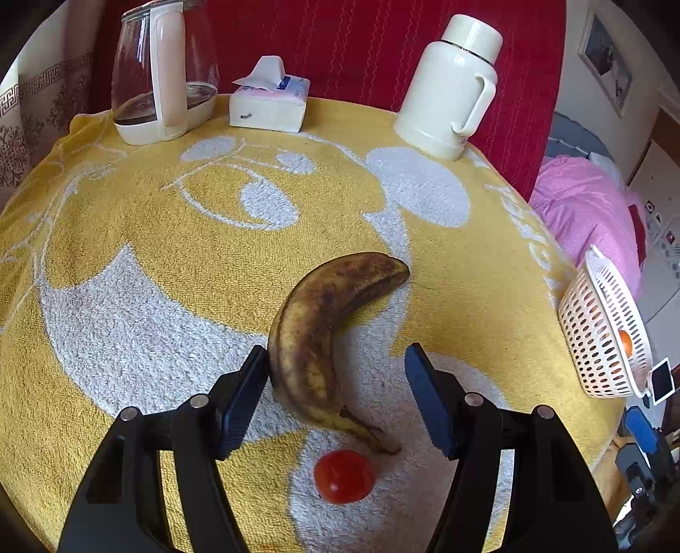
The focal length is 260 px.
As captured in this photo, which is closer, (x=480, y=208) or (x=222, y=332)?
(x=222, y=332)

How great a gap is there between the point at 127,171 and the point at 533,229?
50.8cm

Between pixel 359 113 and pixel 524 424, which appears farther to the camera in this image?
pixel 359 113

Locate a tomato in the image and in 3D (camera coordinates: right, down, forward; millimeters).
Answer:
[344, 477], at (3, 77, 82)

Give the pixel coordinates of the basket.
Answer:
(604, 336)

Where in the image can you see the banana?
(323, 336)

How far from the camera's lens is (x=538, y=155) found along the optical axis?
0.803m

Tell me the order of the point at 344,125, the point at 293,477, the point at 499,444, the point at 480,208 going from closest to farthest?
the point at 499,444, the point at 293,477, the point at 480,208, the point at 344,125

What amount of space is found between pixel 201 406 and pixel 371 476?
7.4 centimetres

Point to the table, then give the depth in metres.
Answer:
(127, 255), 0.137 metres

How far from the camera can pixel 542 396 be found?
14.7cm

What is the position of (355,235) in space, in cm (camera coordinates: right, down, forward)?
(1.4, -3.5, 19.6)

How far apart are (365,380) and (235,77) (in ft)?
2.487

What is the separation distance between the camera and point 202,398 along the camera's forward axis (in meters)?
0.073

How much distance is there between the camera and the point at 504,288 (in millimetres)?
206

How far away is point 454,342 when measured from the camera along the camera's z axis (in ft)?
0.528

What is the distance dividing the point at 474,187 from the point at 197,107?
14.56 inches

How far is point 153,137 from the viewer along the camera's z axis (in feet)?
0.702

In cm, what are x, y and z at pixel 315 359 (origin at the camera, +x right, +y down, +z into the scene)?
(-0.9, 3.4, 10.8)

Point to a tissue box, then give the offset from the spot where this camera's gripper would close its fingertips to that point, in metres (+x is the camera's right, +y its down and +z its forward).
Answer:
(268, 106), offset (-0.080, -0.237, 0.118)

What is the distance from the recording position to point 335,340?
0.474 feet

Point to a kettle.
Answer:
[157,72]

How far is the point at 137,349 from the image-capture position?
4.27 inches
